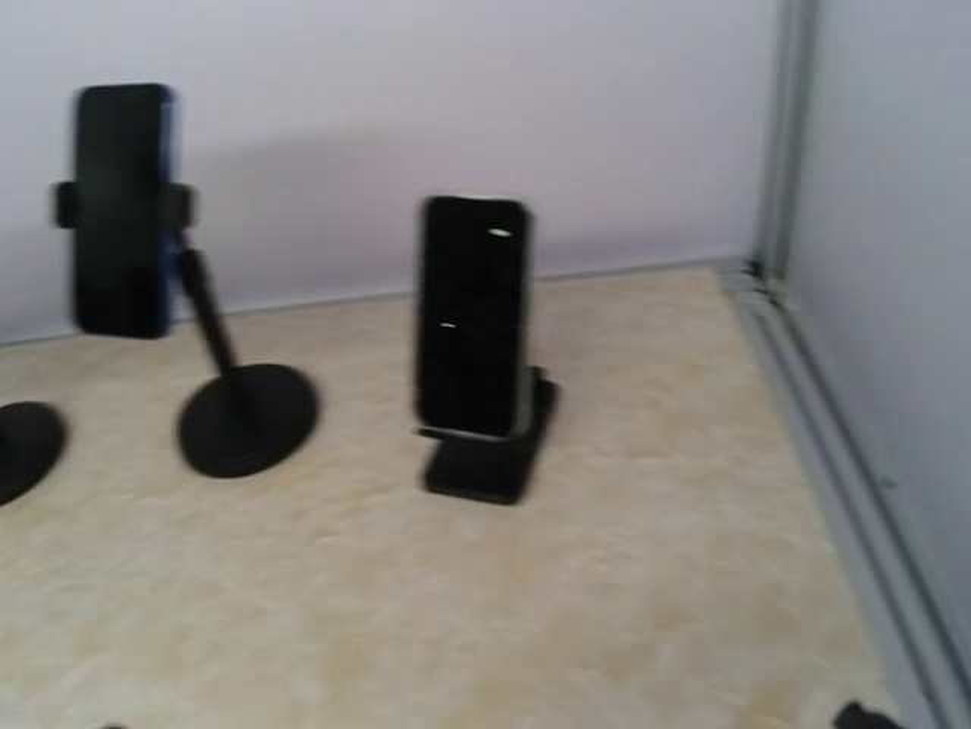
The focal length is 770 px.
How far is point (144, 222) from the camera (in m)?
0.411
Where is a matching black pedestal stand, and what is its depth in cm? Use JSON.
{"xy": [490, 471], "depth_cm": 50.9}
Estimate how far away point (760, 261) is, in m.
0.703
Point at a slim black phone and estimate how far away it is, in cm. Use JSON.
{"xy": [474, 372], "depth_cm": 46.7}
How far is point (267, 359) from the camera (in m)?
0.641
